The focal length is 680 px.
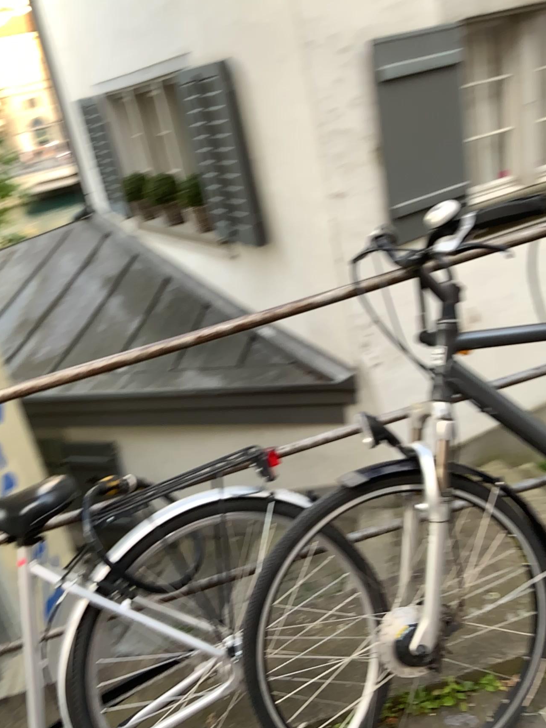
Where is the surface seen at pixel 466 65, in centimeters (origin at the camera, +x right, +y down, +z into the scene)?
(122, -189, 434)

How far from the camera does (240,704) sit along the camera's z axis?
1649 millimetres

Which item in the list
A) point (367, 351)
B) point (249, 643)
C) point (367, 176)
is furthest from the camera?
point (367, 351)

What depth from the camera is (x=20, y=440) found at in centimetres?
383

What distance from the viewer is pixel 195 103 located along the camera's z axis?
4.86 m

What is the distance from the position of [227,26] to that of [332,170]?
4.05ft

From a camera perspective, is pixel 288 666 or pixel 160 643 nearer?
pixel 160 643

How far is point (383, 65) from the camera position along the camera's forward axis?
3.97m

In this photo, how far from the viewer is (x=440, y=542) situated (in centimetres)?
134

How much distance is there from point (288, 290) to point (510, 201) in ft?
12.8

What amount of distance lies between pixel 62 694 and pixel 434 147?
149 inches

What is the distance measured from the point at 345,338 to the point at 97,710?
338 cm

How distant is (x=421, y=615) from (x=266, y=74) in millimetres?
3621

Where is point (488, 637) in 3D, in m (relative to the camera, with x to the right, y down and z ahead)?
(0.53, 0.68, 1.69)

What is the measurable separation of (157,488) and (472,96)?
12.9 feet

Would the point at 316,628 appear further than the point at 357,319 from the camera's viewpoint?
No

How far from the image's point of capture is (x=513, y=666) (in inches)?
64.7

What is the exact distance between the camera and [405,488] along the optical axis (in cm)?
139

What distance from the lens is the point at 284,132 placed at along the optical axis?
422cm

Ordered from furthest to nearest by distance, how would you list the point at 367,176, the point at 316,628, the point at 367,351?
1. the point at 367,351
2. the point at 367,176
3. the point at 316,628

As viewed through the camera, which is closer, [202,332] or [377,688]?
[202,332]

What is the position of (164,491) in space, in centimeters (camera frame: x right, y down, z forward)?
(-23, 27, 142)

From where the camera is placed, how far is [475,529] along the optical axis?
1.78 m
